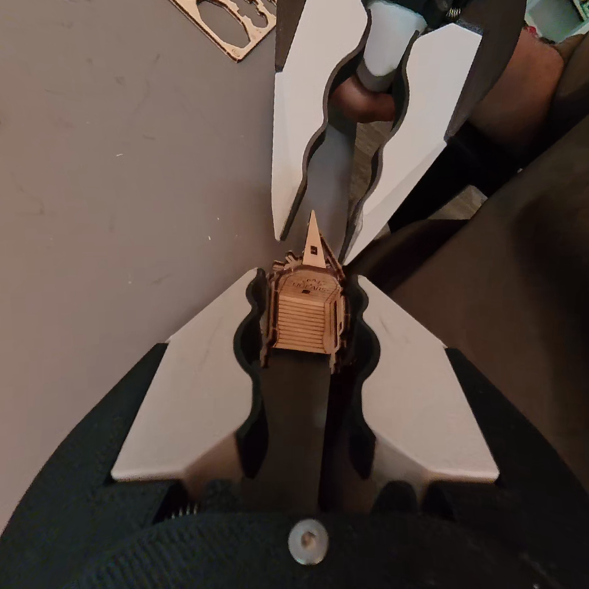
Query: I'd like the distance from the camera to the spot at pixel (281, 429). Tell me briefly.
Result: Estimated at 0.146 m.
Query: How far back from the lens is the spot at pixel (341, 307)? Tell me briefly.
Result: I'd estimate 0.140 m.
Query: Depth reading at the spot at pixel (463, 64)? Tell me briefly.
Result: Depth: 0.134 m.
